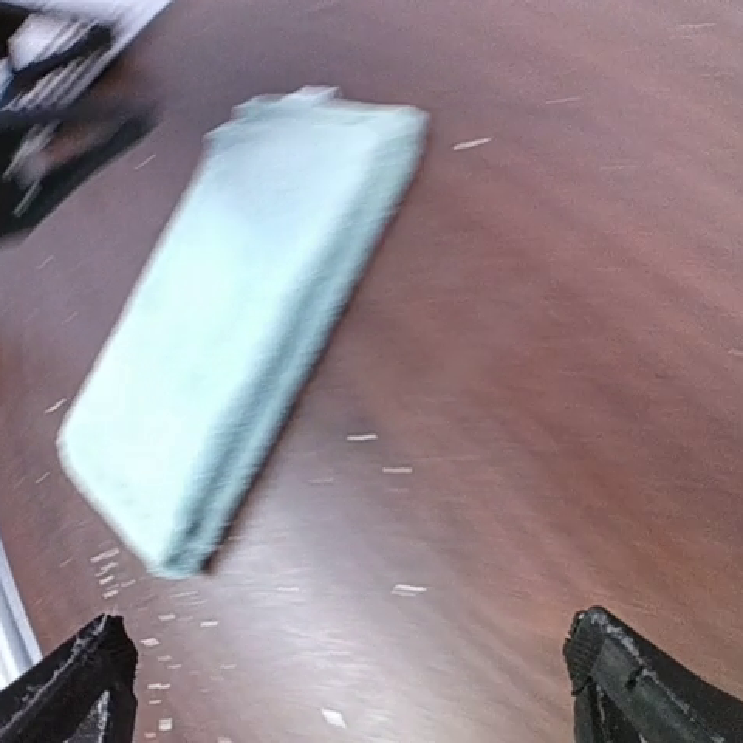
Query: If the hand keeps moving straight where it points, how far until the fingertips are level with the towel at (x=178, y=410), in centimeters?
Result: 15.9
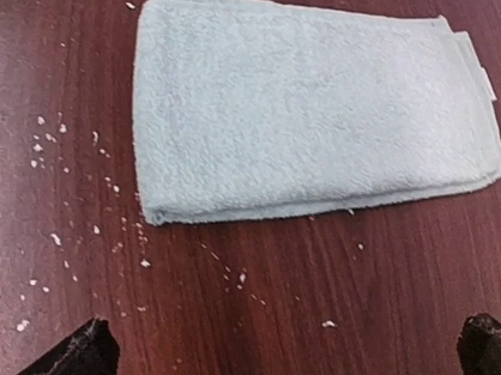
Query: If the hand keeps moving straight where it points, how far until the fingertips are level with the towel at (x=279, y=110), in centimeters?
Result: 14.6
